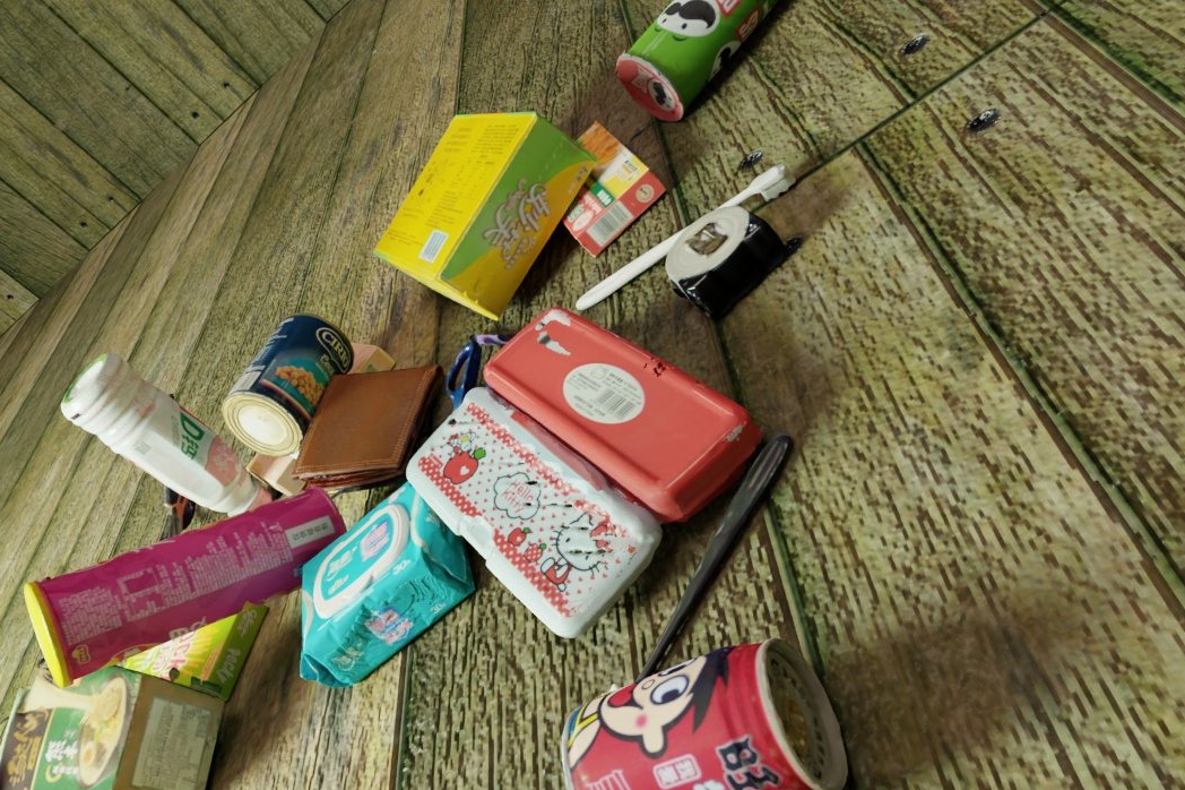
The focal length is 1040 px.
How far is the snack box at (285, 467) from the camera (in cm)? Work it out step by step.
Opposite edges: (386, 351), (268, 484)
True size across the line of sight: about 16.6 cm
Size in the image = sqrt((386 - 268)^2 + (484 - 351)^2) = 178 px
Distance from the camera = focal length * true size / size in the image = 1040 * 16.6 / 178 = 97.0 cm
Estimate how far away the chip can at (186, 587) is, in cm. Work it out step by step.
Opposite edges: (35, 634), (344, 530)
True size across the line of sight: about 22.7 cm
Size in the image = sqrt((344 - 35)^2 + (634 - 530)^2) = 326 px
Distance from the camera = focal length * true size / size in the image = 1040 * 22.7 / 326 = 72.4 cm
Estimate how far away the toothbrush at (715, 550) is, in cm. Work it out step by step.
Opposite edges: (786, 434), (637, 681)
True size across the line of sight: about 14.2 cm
Size in the image = sqrt((786 - 637)^2 + (681 - 434)^2) = 288 px
Distance from the camera = focal length * true size / size in the image = 1040 * 14.2 / 288 = 51.3 cm
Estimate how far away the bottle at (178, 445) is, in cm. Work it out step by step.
Opposite edges: (79, 374), (254, 508)
True size across the line of sight: about 19.4 cm
Size in the image = sqrt((254 - 79)^2 + (508 - 374)^2) = 220 px
Distance from the camera = focal length * true size / size in the image = 1040 * 19.4 / 220 = 91.7 cm
